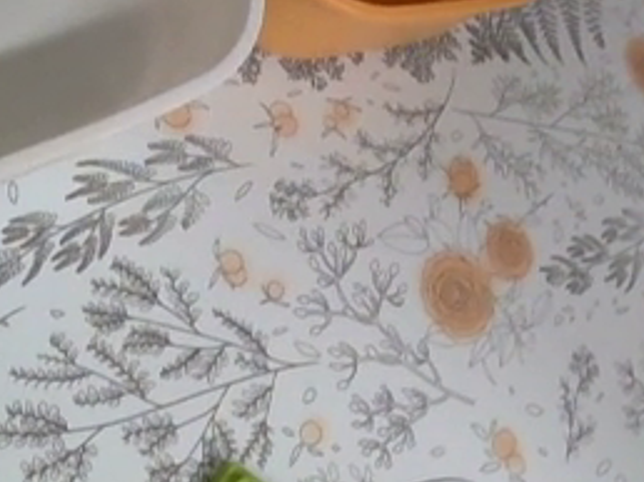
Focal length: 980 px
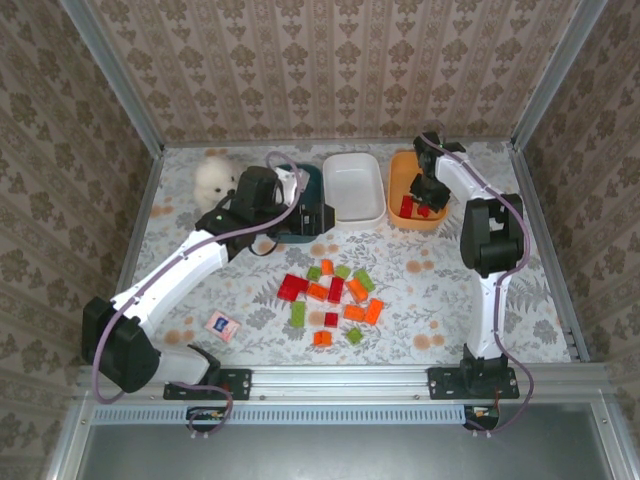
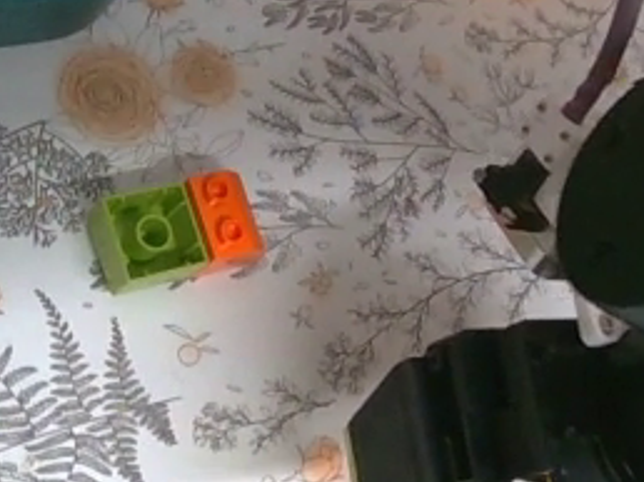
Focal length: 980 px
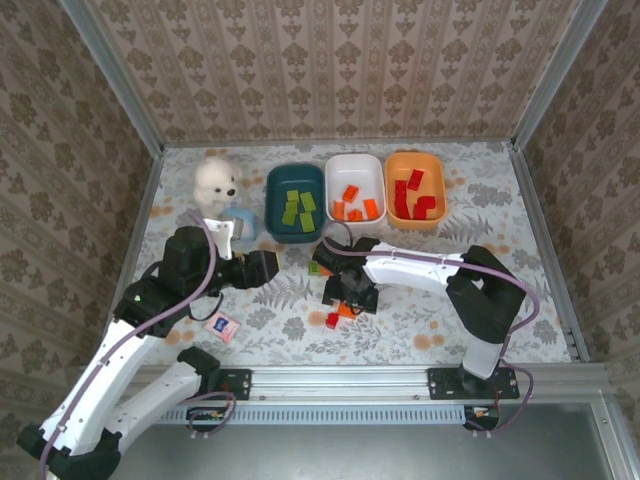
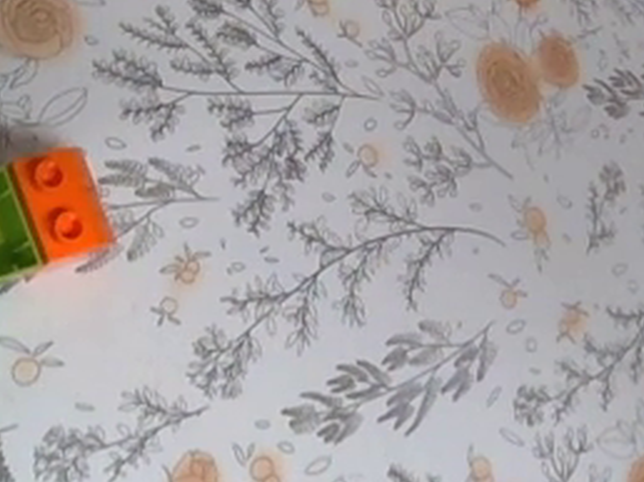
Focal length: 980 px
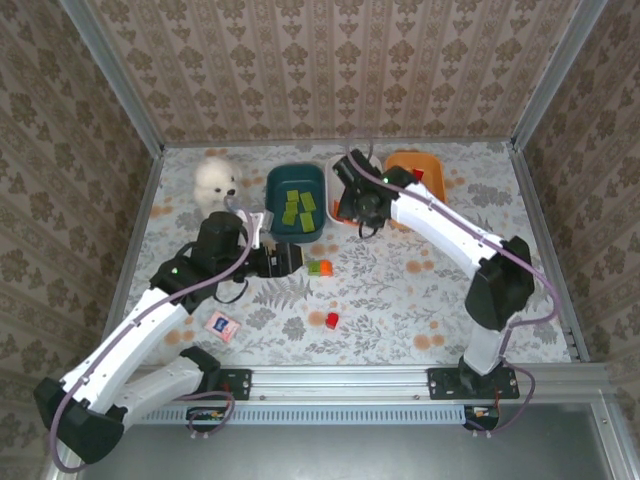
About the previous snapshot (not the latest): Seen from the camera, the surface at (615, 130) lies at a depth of 49 cm.
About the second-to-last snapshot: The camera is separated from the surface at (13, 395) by 30 cm.
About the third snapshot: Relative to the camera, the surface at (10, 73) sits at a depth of 36 cm.
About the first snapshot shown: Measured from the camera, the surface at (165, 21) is 36 cm away.
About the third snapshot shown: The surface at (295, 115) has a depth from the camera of 41 cm.
